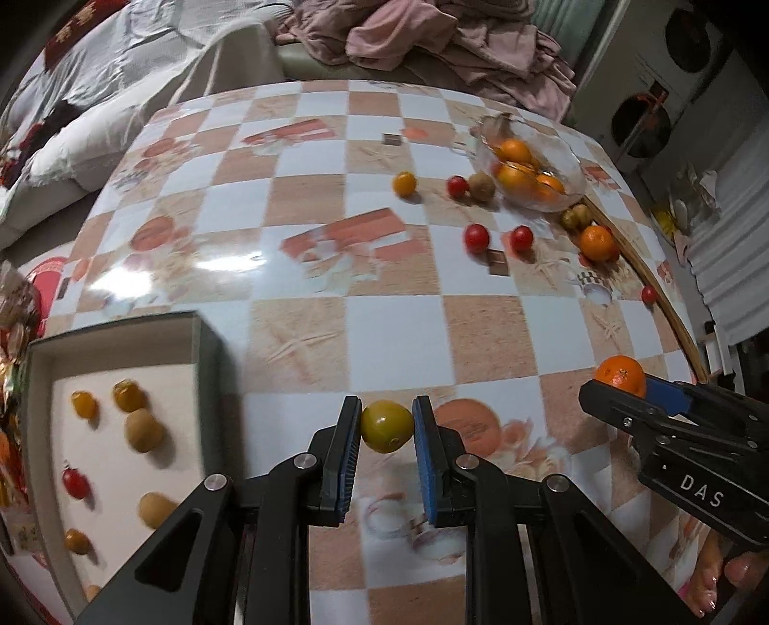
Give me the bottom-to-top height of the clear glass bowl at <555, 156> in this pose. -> 4.5 centimetres.
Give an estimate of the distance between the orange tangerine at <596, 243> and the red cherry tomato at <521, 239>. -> 9.0 centimetres.
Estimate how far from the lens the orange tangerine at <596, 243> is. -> 22.3 centimetres.
